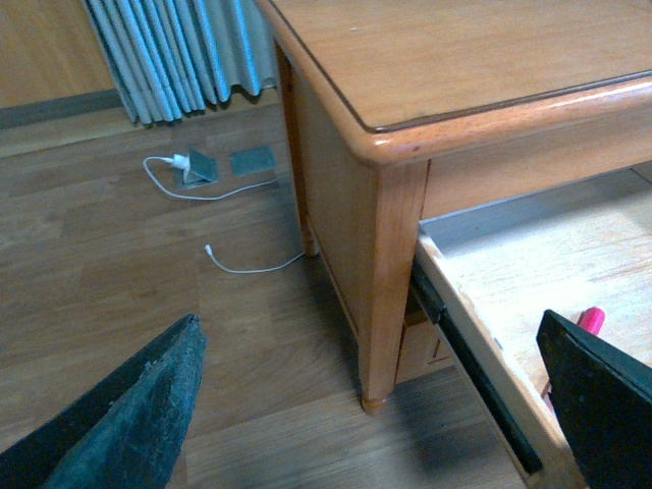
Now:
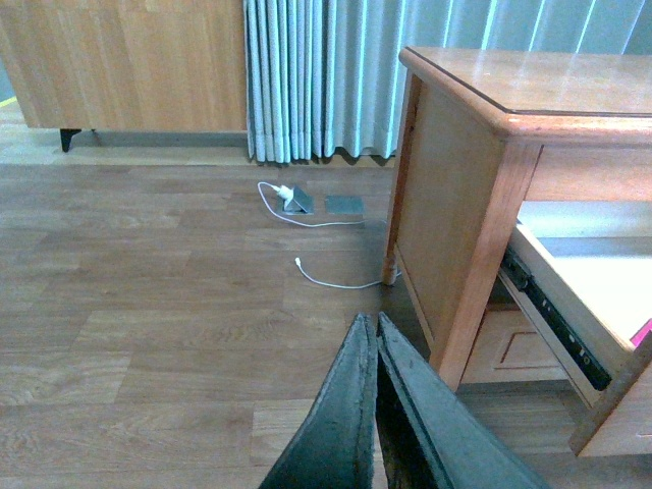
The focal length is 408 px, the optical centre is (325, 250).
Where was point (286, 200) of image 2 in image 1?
[184, 170]
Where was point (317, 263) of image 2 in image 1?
[230, 246]
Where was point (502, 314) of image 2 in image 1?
[423, 325]
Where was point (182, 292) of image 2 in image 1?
[82, 322]
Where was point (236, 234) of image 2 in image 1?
[133, 229]
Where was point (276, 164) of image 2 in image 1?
[166, 123]
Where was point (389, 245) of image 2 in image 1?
[301, 218]
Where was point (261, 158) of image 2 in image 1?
[146, 120]
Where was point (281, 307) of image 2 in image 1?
[198, 312]
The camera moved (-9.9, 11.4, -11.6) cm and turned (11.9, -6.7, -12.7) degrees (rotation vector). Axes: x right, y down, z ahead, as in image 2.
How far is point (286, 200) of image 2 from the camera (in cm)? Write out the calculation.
Same point in image 1: (184, 170)
Lens distortion: small
With the camera's turn undone = (184, 170) rotated by (-11.9, 6.7, 12.7) degrees = (249, 234)
Shift in x = 249 − 286 = -37 px
Pixels from centre = 249 − 325 = -76 px
Depth = (focal length × move right − pixels from centre × move ahead) / shift = (408 × (-9.9) − (-76) × (-11.6)) / (-37) = (-4039.2 − 881.6) / (-37) = -4920.8 / (-37) = 133.0 cm
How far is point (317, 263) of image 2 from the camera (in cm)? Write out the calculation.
Same point in image 1: (230, 246)
Lens distortion: small
With the camera's turn undone = (230, 246) rotated by (-11.9, 6.7, 12.7) degrees = (272, 315)
Shift in y = 315 − 263 = 52 px
Pixels from centre = 315 − 250 = 65 px
Depth = (focal length × move down − pixels from centre × move ahead) / shift = (408 × 11.4 − 65 × (-11.6)) / 52 = (4651.2 − (-754)) / 52 = 5405.2 / 52 = 103.9 cm
